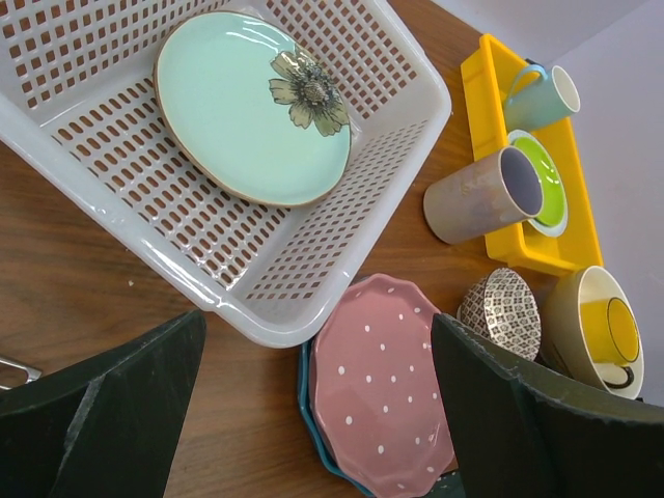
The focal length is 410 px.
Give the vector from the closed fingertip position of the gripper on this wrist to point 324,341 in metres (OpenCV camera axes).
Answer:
(-0.004, 0.051, 0.191)

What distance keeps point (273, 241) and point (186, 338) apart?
0.807 feet

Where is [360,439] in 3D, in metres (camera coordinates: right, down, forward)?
(0.018, 0.157, 0.338)

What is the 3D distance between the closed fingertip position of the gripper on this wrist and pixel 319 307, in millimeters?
116

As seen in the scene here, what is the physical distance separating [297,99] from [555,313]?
0.43 m

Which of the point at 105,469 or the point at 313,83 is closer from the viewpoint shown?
the point at 105,469

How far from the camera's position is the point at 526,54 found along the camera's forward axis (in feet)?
2.94

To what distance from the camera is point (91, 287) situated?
0.28 m

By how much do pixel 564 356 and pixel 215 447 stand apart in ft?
1.45

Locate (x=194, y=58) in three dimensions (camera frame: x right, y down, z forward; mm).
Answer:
(-130, -174, 361)

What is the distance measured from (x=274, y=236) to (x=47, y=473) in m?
0.31

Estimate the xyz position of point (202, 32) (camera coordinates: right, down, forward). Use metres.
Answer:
(-0.124, -0.201, 0.366)

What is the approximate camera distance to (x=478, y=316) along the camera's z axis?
446 millimetres

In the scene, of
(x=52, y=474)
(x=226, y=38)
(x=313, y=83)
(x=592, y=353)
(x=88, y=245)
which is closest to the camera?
(x=52, y=474)

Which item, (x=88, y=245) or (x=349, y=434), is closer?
(x=88, y=245)

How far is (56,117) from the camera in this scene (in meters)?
0.29

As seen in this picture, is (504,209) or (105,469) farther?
(504,209)

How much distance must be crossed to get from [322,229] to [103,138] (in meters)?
0.18

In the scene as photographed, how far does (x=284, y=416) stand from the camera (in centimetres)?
34.0

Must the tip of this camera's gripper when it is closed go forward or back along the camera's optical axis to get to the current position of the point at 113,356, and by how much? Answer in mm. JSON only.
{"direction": "back", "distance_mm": 51}

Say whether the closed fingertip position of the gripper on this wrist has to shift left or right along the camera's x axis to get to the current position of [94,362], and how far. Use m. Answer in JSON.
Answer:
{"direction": "left", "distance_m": 0.048}

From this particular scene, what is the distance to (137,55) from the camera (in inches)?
13.04

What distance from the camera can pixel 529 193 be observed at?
1.539 ft

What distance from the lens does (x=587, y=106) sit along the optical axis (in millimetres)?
858

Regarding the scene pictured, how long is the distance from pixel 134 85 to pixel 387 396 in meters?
0.35

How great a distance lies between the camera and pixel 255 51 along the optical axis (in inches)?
15.87

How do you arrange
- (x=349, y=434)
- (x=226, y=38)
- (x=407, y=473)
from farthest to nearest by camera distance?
(x=226, y=38)
(x=407, y=473)
(x=349, y=434)
